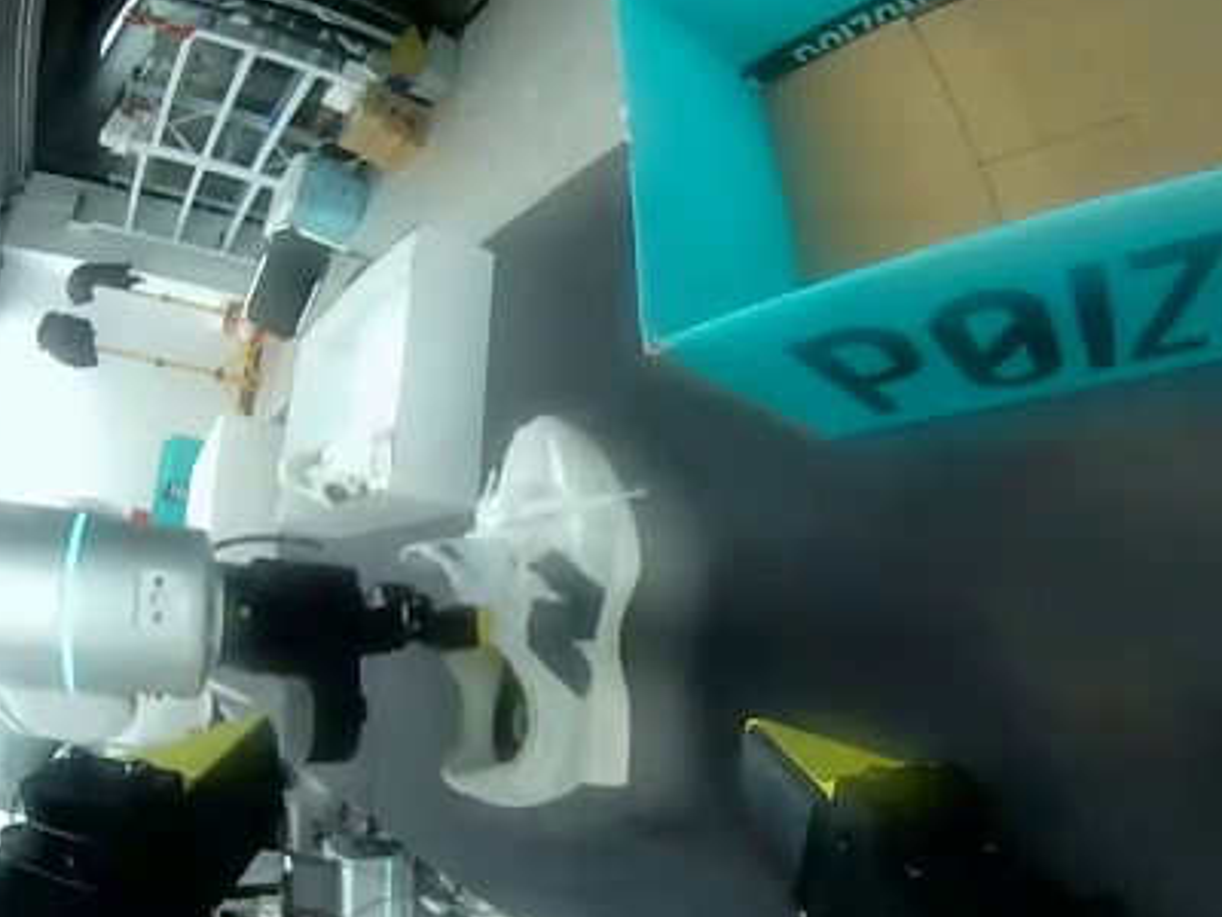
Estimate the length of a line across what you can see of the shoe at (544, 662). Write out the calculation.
True size ≈ 25.4 cm
Opposite edges: (509, 447), (566, 794)
Size in the image = √((566 − 509)² + (794 − 447)²) = 352 px
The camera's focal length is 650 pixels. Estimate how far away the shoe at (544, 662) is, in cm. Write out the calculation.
Depth = focal length × true size ÷ size in the image = 650 × 25.4 ÷ 352 = 46.9 cm
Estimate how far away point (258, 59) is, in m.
3.130
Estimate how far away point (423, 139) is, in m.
2.990
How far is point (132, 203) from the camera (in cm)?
379.0
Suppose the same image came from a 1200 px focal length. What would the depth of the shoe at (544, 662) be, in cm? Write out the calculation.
Depth = focal length × true size ÷ size in the image = 1200 × 25.4 ÷ 352 = 86.6 cm
